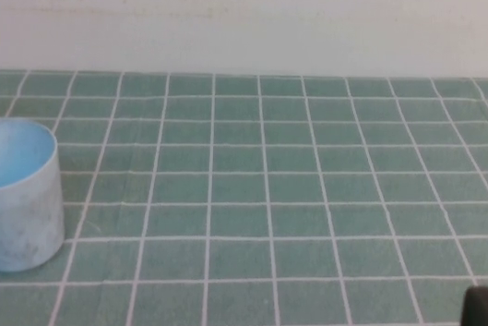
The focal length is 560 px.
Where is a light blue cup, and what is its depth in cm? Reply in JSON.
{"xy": [24, 191], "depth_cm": 33.1}
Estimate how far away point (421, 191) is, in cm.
47.1
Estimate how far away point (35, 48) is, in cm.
54.8
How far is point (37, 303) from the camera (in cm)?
35.7
